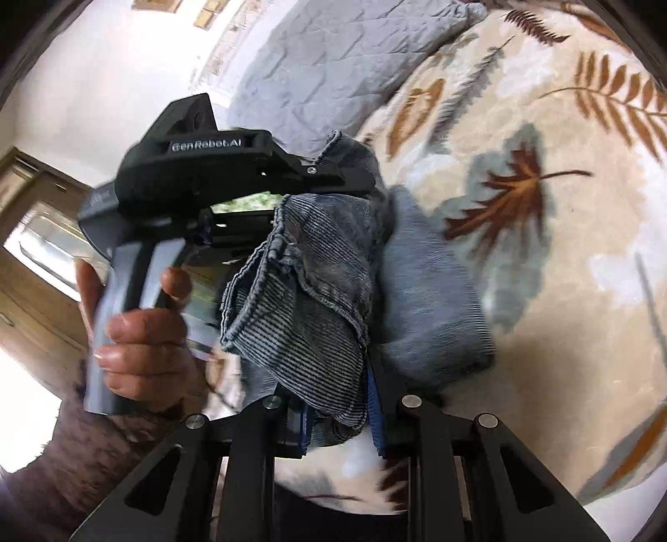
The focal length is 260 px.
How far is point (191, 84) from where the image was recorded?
0.64 m

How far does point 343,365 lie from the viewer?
9.5 cm

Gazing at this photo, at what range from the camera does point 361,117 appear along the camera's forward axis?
0.46 metres

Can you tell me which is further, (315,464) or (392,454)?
(315,464)

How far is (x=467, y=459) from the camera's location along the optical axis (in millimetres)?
62

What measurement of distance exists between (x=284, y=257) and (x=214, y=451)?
0.07m

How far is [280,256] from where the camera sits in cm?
9.0

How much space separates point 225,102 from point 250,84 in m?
0.38

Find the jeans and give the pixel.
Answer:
(308, 300)

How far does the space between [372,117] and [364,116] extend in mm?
19

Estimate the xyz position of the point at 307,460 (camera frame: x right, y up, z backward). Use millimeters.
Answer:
(-30, -173, -207)

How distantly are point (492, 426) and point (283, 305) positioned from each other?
0.269ft

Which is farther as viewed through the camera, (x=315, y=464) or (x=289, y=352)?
(x=315, y=464)

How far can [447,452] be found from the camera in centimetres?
5.4

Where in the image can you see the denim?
[433,300]

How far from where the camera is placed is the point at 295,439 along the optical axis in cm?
6.9

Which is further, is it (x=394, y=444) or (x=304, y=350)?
(x=304, y=350)

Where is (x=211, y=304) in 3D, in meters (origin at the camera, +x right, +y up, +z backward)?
(-0.579, -0.100, -1.082)

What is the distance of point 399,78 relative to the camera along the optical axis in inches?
14.86
